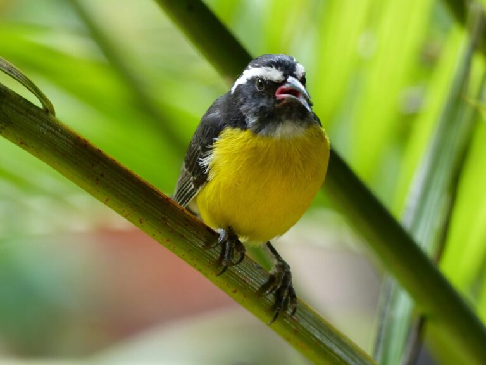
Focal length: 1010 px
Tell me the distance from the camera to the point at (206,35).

25.3 centimeters or so.

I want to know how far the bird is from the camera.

Depth: 29.2 centimeters.

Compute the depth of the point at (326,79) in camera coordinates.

The depth is 31.5 centimeters.

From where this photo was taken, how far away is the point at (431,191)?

That's 29.4 centimeters.

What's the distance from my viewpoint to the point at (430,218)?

It's about 29.9 centimeters away.

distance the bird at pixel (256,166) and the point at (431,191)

Roughly 5.1 centimeters.

